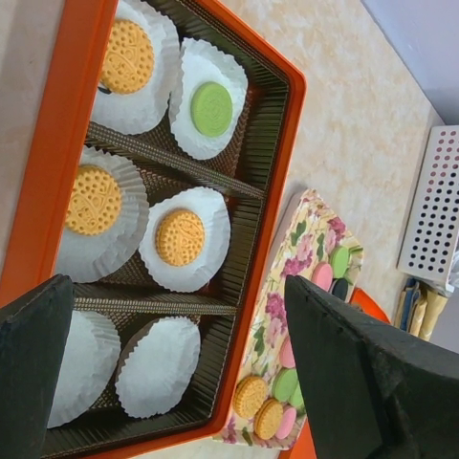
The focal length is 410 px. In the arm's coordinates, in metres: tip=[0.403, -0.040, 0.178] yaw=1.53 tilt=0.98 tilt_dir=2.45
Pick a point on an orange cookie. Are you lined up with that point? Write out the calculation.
Orange cookie: at (252, 387)
Where the gripper would land, going straight down: (44, 241)
Offset right in the image ≈ 0.256 m
Offset up in the image ≈ -0.203 m
Image right, in the arm's axes = (cos(yaw), sin(yaw)) = (cos(1.53), sin(1.53)) = (0.041, 0.999)
Image up, in the arm's axes = (-sin(yaw), cos(yaw)) = (-0.999, 0.041)
Move = offset right × image right + offset up × image up = 0.256 × (0.041, 0.999) + (-0.203) × (-0.999, 0.041) = (0.213, 0.247) m
Goal = tip + move = (0.403, -0.040) + (0.213, 0.247) = (0.616, 0.207) m
Distance to move = √(0.213² + 0.247²) = 0.326 m
Lined up (within 0.02 m)? 0.326 ≥ 0.02, so no
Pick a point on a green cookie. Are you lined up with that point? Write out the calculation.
Green cookie: at (210, 105)
Where the gripper would land, going straight down: (44, 241)
Offset right in the image ≈ 0.166 m
Offset up in the image ≈ 0.093 m
Image right, in the arm's axes = (cos(yaw), sin(yaw)) = (cos(1.53), sin(1.53)) = (0.041, 0.999)
Image up, in the arm's axes = (-sin(yaw), cos(yaw)) = (-0.999, 0.041)
Move = offset right × image right + offset up × image up = 0.166 × (0.041, 0.999) + 0.093 × (-0.999, 0.041) = (-0.086, 0.170) m
Goal = tip + move = (0.403, -0.040) + (-0.086, 0.170) = (0.317, 0.130) m
Distance to move = √((-0.086)² + 0.170²) = 0.191 m
Lined up (within 0.02 m)? 0.191 ≥ 0.02, so no
